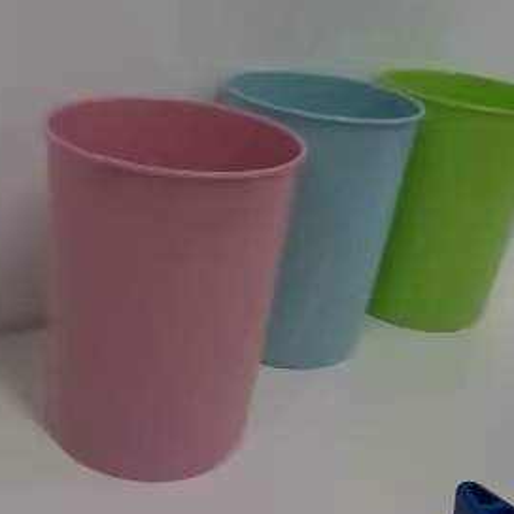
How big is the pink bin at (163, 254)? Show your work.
Actual span ≈ 26.6 cm
Edge pixels: (176, 101), (176, 479)
Span in pixels = 479 - 101 = 378 px
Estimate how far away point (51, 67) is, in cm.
56.9
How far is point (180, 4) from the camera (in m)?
0.595
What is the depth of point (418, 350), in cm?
69.9
